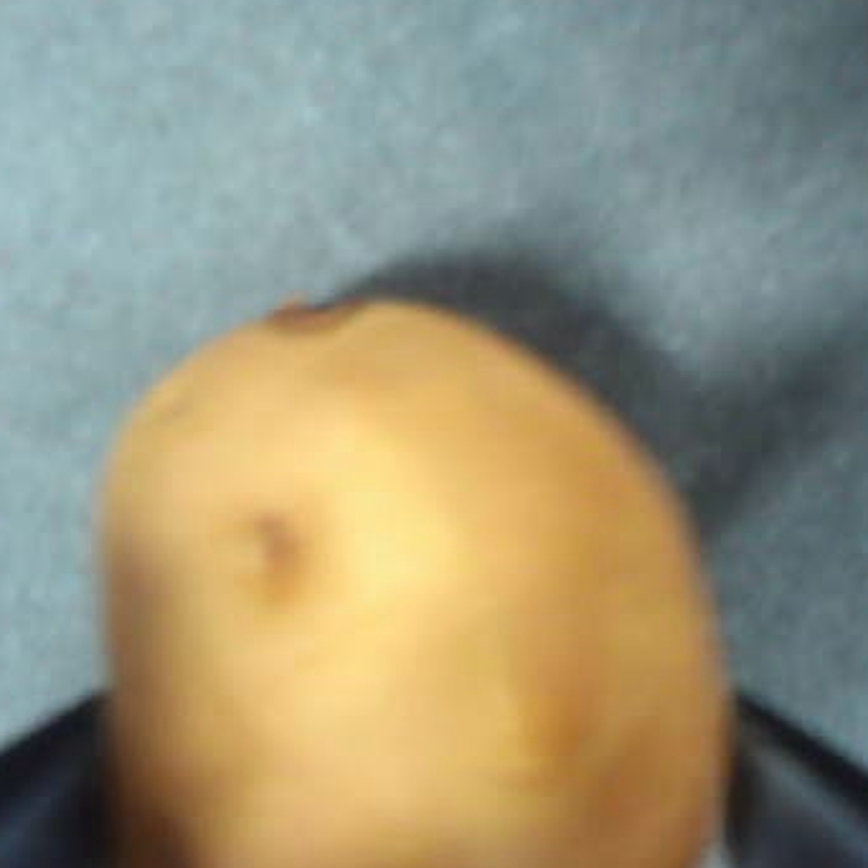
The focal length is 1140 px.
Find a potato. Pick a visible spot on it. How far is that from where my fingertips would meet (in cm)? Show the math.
Where the fingertips would meet: pixel (435, 709), depth ≈ 13.4 cm
Potato: pixel (420, 706), depth ≈ 9.3 cm
Forward = object depth - fingertip depth = 9.3 - 13.4 = -4.1 cm
Right of the fingertips ≈ -0.1 cm
Down from the fingertips ≈ -0.8 cm
Total distance = √(forward² + right² + down²) = √((-4.1)² + (-0.1)² + (-0.8)²) = 4.2 cm
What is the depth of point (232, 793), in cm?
9.6
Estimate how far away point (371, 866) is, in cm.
9.4
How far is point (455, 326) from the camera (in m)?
0.110
